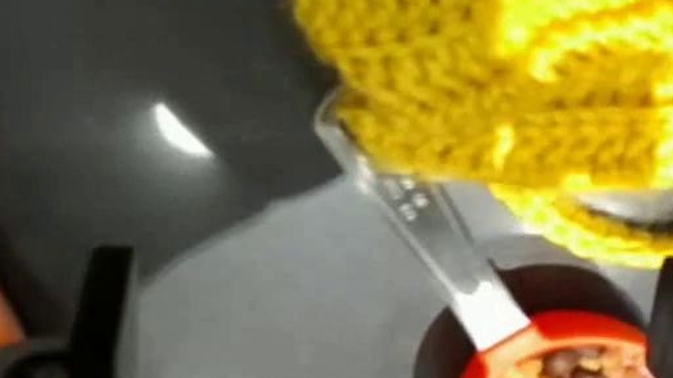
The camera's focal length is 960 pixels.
Between the spot at (377, 125) and the spot at (227, 202), the one lying at greater depth is the spot at (227, 202).
Between the spot at (669, 83) and the spot at (457, 263), the one lying at greater depth is the spot at (457, 263).
In this image, the depth of the spot at (113, 147) is roughly 241 millimetres.
